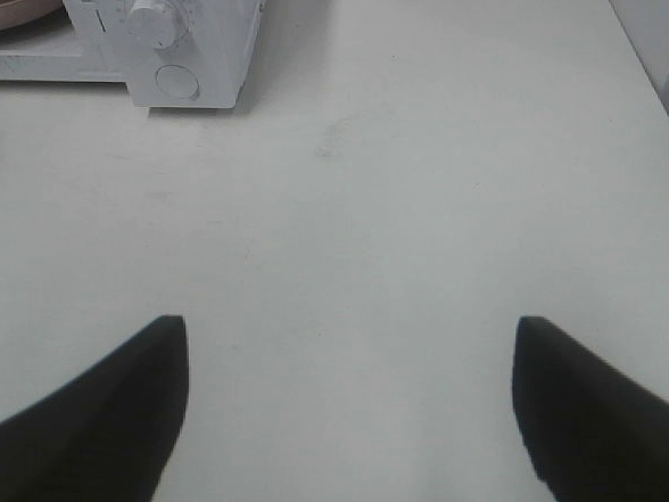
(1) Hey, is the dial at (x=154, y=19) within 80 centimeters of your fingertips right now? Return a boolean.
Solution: True
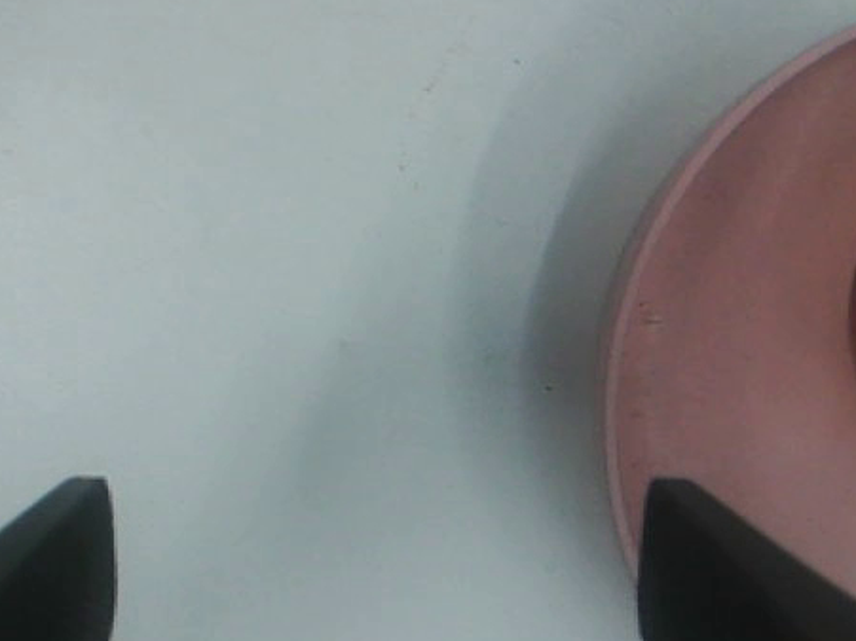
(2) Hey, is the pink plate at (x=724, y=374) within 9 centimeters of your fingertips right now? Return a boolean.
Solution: False
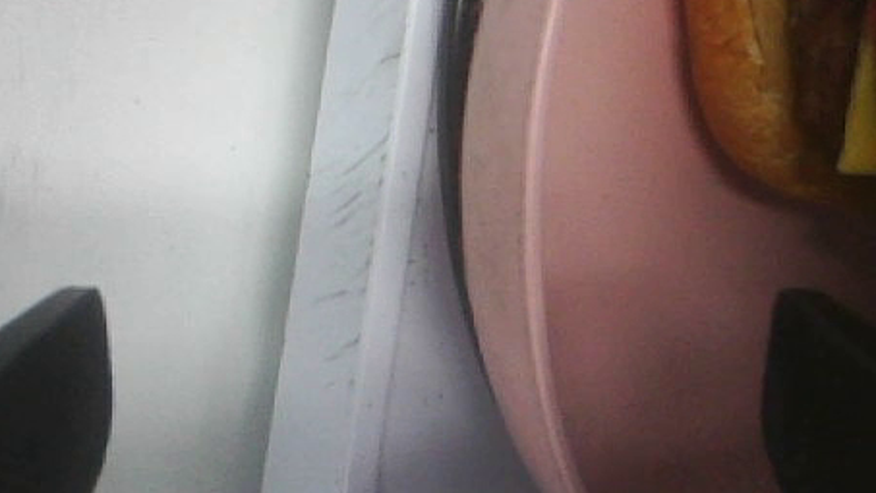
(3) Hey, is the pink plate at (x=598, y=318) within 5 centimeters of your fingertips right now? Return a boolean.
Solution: False
